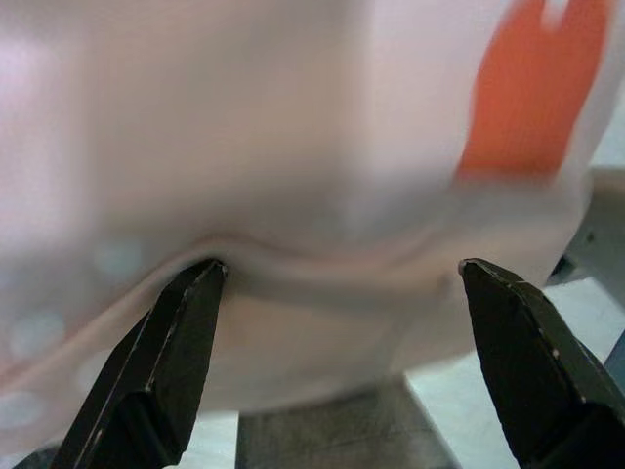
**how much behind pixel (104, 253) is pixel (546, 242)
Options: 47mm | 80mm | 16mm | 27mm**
47mm

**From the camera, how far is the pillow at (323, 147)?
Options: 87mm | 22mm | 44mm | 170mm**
87mm

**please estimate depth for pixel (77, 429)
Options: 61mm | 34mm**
61mm

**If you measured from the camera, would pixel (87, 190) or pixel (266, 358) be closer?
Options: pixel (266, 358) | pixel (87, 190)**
pixel (87, 190)

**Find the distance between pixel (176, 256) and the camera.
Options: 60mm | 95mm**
95mm

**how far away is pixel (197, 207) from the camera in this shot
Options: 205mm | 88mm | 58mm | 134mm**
88mm

